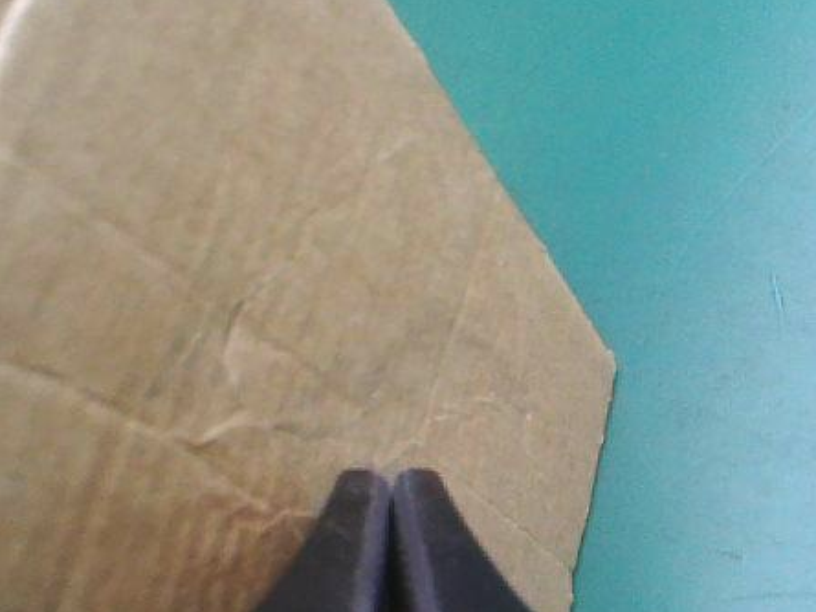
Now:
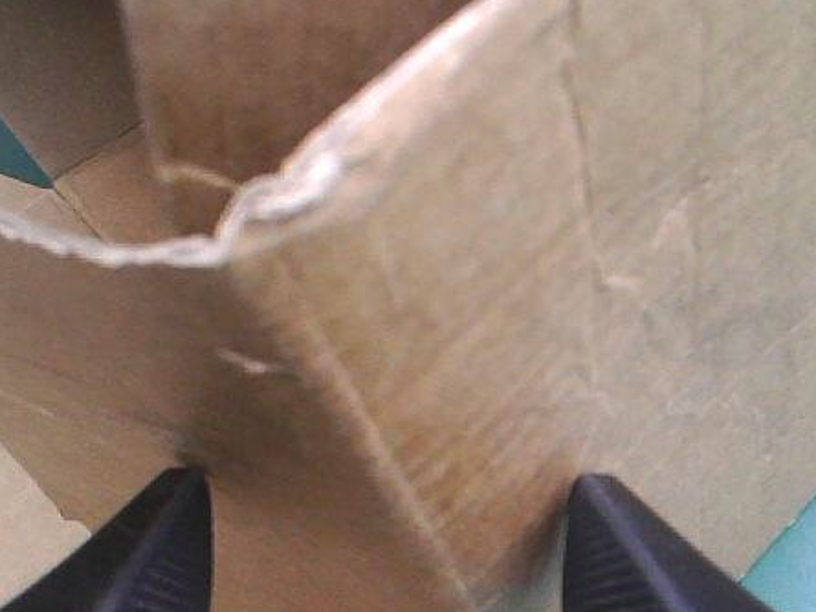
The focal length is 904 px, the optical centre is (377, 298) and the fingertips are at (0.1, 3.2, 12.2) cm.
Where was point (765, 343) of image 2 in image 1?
[438, 350]
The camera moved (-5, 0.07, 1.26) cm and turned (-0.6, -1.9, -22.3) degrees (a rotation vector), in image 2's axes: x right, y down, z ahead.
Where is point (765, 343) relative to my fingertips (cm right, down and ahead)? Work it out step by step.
Same point in image 1: (438, 350)
Lens distortion: small
Without the rotation = (438, 350) rotated by (0.6, 1.9, 22.3) degrees = (445, 366)
Parallax in x = 445 − 765 = -320 px
Pixels from centre = 445 − 377 = 68 px
Depth = (focal length × move right − pixels from centre × move ahead) ÷ parallax = (904 × (-5) − 68 × 1.26) ÷ (-320) = (-4520 − 85.68) ÷ (-320) = -4605.68 ÷ (-320) = 14.4 cm
Right of the camera = (x − centre x) × depth ÷ focal length = (765 − 377) × 14.4 ÷ 904 = 6.2 cm
Down from the camera = (y − centre y) × depth ÷ focal length = (343 − 298) × 14.4 ÷ 904 = 0.7 cm
Offset = (right, down, depth) − fingertips = (6.2, 0.7, 14.4) − (0.1, 3.2, 12.2) = (6.1, -2.5, 2.2) cm
If I closed now, would that point be between the fingertips? no
